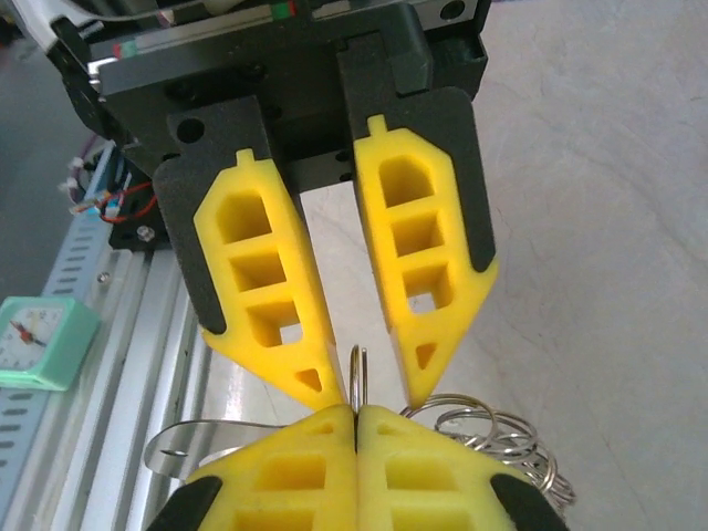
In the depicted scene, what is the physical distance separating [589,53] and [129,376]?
1.809 feet

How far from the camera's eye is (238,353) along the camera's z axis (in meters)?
0.10

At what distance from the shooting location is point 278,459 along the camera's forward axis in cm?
7.0

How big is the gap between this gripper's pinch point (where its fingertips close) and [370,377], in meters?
0.21

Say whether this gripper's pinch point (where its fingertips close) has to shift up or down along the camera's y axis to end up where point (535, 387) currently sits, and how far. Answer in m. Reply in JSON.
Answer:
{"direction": "down", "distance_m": 0.044}

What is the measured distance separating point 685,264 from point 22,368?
0.48 meters

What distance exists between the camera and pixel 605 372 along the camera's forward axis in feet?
0.93

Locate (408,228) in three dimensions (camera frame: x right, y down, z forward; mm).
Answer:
(13, -9, 98)

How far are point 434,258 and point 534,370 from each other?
0.23 meters

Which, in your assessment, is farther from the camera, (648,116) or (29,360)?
(648,116)

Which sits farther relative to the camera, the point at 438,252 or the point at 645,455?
the point at 645,455

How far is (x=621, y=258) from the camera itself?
32.8cm

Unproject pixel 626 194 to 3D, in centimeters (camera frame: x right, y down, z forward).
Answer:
(23.3, -6.1, 36.2)

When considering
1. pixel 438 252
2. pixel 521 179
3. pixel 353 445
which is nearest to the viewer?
pixel 353 445

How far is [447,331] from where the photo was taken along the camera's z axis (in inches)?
3.82

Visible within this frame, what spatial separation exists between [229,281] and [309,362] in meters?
0.03

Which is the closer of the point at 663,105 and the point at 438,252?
the point at 438,252

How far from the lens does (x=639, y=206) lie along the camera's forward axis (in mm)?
354

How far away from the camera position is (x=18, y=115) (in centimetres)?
50.2

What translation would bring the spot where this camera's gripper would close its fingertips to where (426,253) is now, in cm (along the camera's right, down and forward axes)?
(1.6, -3.8, 0.3)

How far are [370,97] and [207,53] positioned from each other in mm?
37

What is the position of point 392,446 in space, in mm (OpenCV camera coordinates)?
(7, 30, 72)

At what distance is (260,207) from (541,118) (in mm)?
407

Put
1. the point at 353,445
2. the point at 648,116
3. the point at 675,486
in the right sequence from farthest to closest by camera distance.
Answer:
the point at 648,116, the point at 675,486, the point at 353,445

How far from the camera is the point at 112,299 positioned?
0.35m

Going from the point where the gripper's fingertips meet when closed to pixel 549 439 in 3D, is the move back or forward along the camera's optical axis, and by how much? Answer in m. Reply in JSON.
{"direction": "forward", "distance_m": 0.170}

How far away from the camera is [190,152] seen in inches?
3.78
